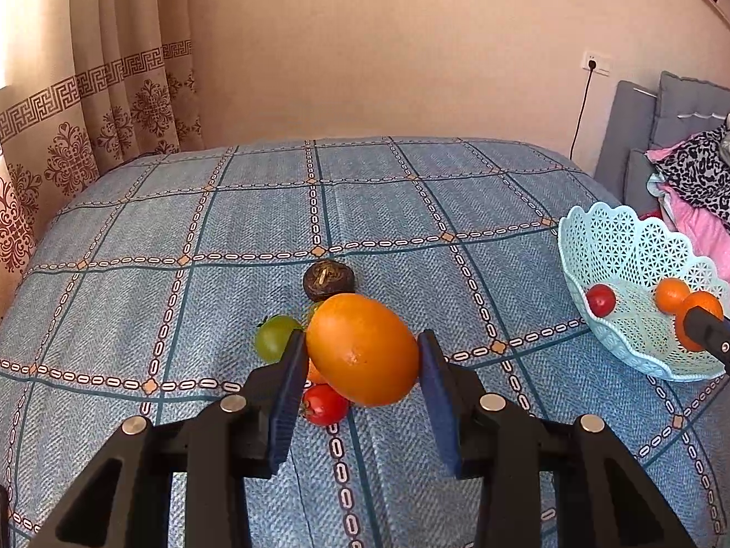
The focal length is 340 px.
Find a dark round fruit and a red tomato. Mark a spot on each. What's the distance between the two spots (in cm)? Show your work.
Dark round fruit: pixel (328, 277), depth ≈ 25.3 cm
Red tomato: pixel (601, 297), depth ≈ 22.9 cm
Gap in the image plane ≈ 22.4 cm
Depth gap = 25.3 - 22.9 = 2.4 cm
Straight-line distance = √(gap in the image plane² + depth gap²) = √(22.4² + 2.4²) = 22.5 cm
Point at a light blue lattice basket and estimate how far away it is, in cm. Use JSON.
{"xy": [623, 252], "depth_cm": 28.2}
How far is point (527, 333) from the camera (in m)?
0.238
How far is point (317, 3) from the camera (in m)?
0.838
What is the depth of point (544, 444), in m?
0.064
